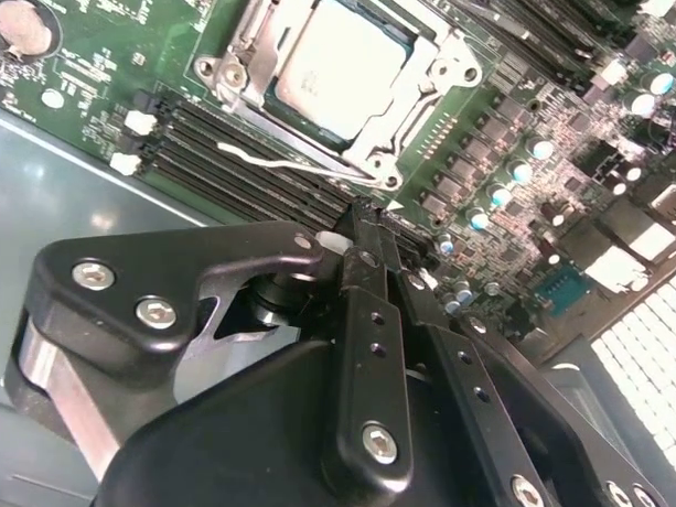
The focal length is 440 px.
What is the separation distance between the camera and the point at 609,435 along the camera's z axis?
0.173 m

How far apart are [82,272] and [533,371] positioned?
10.0 cm

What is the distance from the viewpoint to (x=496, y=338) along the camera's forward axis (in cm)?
11.5

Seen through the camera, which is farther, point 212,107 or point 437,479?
point 212,107

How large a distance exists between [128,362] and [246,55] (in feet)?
0.469

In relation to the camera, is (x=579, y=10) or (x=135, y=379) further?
(x=579, y=10)

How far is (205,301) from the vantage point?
0.092 metres

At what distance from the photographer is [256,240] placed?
0.101 m

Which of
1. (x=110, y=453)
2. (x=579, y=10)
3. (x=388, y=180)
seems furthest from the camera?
(x=388, y=180)

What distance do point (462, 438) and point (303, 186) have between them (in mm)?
151

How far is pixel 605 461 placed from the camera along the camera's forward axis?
84 millimetres

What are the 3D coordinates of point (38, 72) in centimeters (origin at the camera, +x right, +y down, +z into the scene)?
(-12.6, -7.6, 18.1)

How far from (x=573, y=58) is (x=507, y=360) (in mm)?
131

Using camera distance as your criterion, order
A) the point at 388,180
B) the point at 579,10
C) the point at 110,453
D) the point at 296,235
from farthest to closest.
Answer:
the point at 388,180 → the point at 579,10 → the point at 296,235 → the point at 110,453

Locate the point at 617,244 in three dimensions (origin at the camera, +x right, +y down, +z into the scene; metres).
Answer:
(0.125, -0.004, 0.195)

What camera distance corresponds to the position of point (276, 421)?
66 mm

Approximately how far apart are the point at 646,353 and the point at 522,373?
0.115 meters

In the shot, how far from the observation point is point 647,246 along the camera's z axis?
19.0 cm

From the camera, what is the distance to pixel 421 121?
18.6cm

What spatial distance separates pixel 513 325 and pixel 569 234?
5.6 cm

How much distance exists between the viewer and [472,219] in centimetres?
20.6

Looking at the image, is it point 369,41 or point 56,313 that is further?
point 369,41

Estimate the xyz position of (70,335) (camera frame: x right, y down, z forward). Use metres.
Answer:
(-0.041, 0.013, 0.066)
